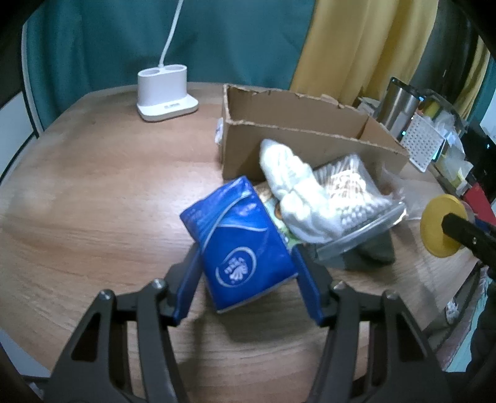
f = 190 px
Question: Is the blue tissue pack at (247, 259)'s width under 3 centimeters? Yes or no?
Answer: no

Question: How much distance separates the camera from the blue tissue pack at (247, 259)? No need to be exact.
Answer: about 10 centimeters

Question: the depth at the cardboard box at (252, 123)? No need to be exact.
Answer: about 15 centimeters

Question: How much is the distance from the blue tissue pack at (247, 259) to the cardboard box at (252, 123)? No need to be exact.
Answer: about 11 centimeters

